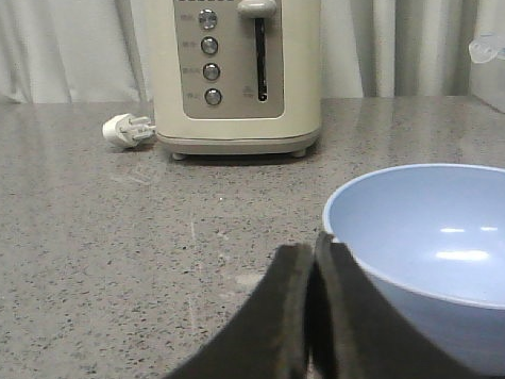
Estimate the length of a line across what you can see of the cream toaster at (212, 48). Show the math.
Actual size ≈ 14.0 cm
Edges: (149, 48), (320, 48)
Size in the image = 320 − 149 = 171 px
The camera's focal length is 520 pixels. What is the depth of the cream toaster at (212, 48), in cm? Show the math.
Distance = focal length × actual size ÷ size in the image = 520 × 14.0 ÷ 171 = 42.6 cm
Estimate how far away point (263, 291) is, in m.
0.094
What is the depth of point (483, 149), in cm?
49.4
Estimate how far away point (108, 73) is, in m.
0.671
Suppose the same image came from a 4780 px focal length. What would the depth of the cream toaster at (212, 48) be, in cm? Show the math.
Distance = focal length × actual size ÷ size in the image = 4780 × 14.0 ÷ 171 = 391.3 cm
